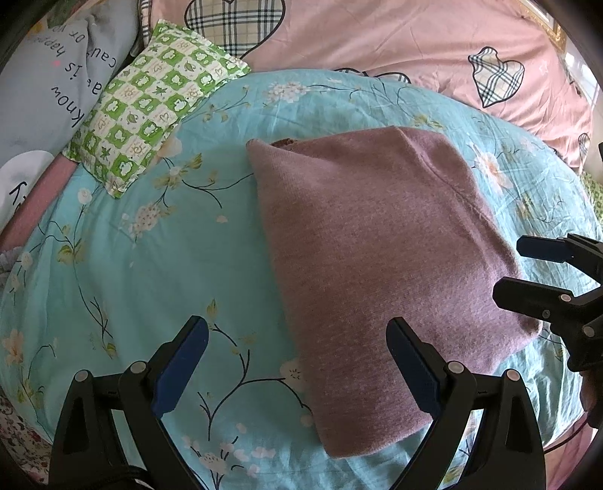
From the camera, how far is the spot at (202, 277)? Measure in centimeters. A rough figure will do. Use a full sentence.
The image puts the spot at (202, 277) at a depth of 20cm.
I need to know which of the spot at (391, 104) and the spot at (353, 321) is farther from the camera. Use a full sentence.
Of the spot at (391, 104) and the spot at (353, 321), the camera is farther from the spot at (391, 104).
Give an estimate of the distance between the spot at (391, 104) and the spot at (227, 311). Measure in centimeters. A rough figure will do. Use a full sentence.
The actual distance between the spot at (391, 104) and the spot at (227, 311) is close to 40cm.
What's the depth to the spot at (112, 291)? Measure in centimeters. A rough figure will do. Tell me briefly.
The spot at (112, 291) appears at a camera distance of 19cm.
